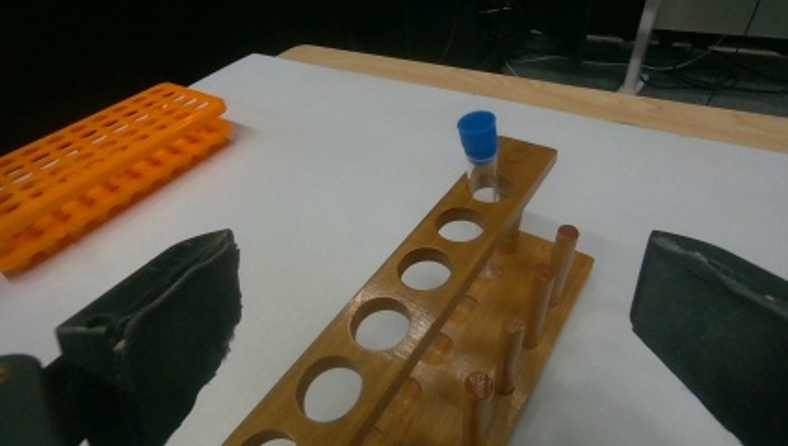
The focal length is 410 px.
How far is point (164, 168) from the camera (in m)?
0.39
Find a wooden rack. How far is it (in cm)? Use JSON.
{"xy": [446, 383], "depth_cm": 20.3}
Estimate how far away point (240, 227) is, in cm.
33.7
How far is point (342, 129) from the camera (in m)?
0.43
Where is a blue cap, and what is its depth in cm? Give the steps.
Position in the image: (476, 123)
Opposite edges: (475, 112), (480, 162)
Span in the image = sqrt((480 - 475)^2 + (162 - 112)^2) = 50 px
True span: about 2.1 cm
Depth = focal length * true span / span in the image = 410 * 2.1 / 50 = 17.2 cm
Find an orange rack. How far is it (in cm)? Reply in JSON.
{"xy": [77, 175], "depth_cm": 34.5}
